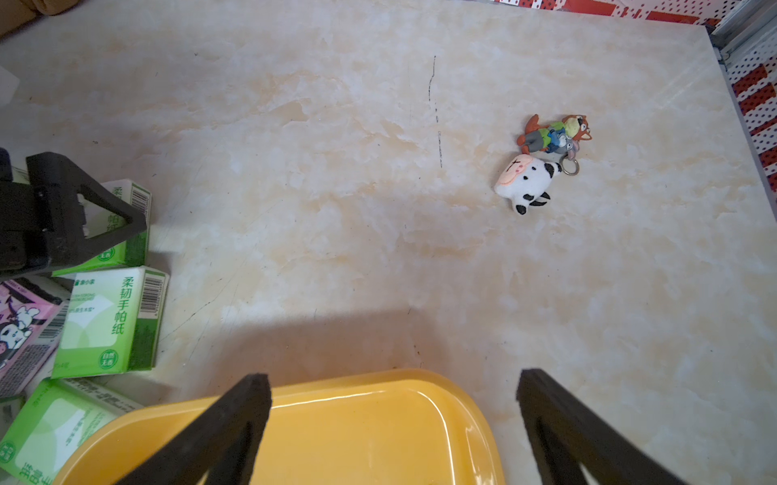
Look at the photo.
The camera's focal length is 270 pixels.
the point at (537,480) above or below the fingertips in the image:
below
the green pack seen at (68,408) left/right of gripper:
left
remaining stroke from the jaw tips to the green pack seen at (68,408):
6 centimeters
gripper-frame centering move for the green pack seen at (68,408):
left 23 centimeters, down 10 centimeters
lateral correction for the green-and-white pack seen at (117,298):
left
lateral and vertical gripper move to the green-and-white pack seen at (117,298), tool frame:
left 22 centimeters, down 5 centimeters
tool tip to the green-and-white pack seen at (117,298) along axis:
11 centimeters
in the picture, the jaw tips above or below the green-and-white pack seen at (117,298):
below
